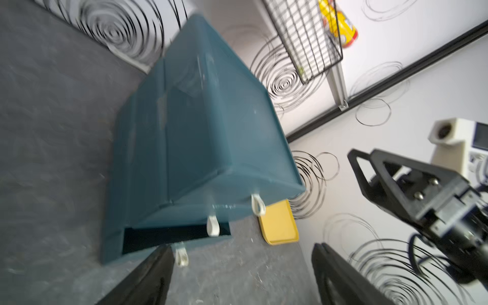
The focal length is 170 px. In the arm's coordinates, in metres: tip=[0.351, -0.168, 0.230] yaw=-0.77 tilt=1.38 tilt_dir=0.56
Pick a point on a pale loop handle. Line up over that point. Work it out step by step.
Pale loop handle: pixel (258, 206)
Spot straight below the gripper: (87, 297)
Gap right in the image ≈ 0.074 m
Gap up in the image ≈ 0.072 m
Image right, in the arm's axes = (cos(yaw), sin(yaw)) = (cos(-0.77), sin(-0.77)) = (0.718, -0.696)
Image up, in the arm's axes = (-sin(yaw), cos(yaw)) = (0.696, 0.718)
Move = gap right × image right + gap up × image up = 0.074 × (0.718, -0.696) + 0.072 × (0.696, 0.718) = (0.103, 0.000) m
Goal = tip + move = (0.351, -0.168) + (0.103, 0.000) = (0.454, -0.168) m
Length of the move = √(0.103² + 0.000²) = 0.103 m
Lined up before the move (within 0.02 m)? 0.103 ≥ 0.02, so no
